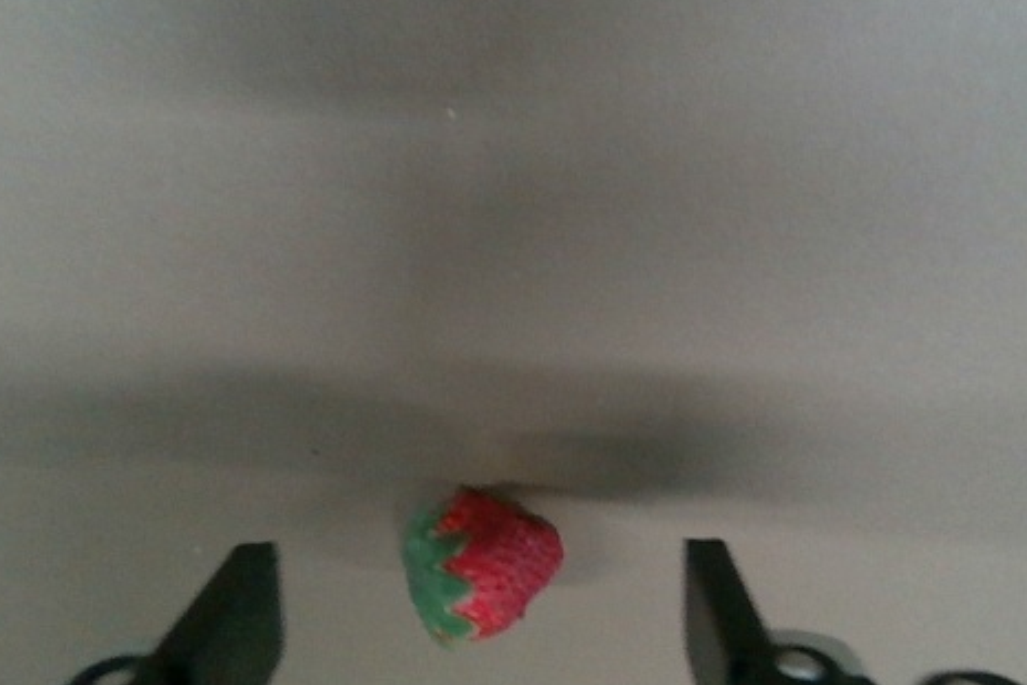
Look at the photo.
Prompt: width check, the strawberry at (478,555) vs 1.8 centimetres: is it wider
Answer yes or no.
Response: yes

